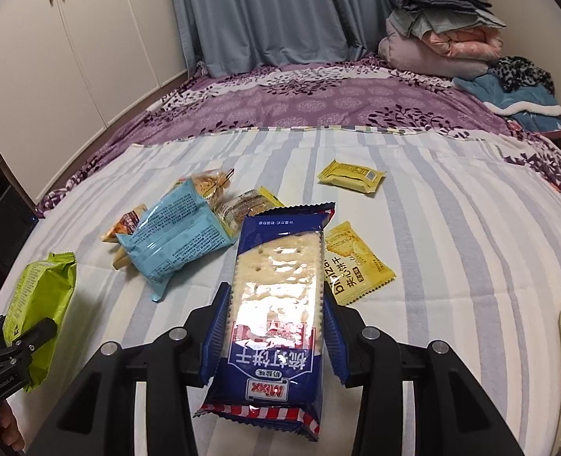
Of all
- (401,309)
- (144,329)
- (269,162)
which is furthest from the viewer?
(269,162)

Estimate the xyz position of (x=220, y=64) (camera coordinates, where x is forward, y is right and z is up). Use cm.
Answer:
(115.9, -35.4, 97.4)

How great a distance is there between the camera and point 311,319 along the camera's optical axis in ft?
0.316

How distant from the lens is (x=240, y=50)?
3.542 feet

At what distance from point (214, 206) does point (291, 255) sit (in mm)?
171

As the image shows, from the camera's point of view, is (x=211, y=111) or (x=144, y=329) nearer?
(x=144, y=329)

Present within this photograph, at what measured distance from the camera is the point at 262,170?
0.348 m

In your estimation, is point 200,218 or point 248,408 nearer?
point 248,408

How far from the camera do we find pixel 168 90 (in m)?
1.064

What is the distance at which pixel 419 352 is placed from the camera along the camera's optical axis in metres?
0.067

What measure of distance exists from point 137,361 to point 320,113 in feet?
2.293

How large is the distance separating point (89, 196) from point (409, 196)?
0.637 meters

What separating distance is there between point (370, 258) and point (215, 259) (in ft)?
0.479

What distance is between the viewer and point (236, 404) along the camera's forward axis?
7.6 cm

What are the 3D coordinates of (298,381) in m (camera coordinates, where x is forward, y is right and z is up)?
(0.081, 0.007, -0.060)

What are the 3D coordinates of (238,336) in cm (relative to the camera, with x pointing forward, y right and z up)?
(9.4, -1.8, -4.6)

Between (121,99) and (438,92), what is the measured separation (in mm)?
1324

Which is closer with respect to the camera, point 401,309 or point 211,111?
point 401,309

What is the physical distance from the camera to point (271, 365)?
0.279ft

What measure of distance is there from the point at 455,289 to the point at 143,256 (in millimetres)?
273

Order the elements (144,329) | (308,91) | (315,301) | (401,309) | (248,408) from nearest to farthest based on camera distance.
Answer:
(248,408), (315,301), (401,309), (144,329), (308,91)

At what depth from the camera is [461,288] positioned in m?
0.159

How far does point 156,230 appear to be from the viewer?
0.642 feet
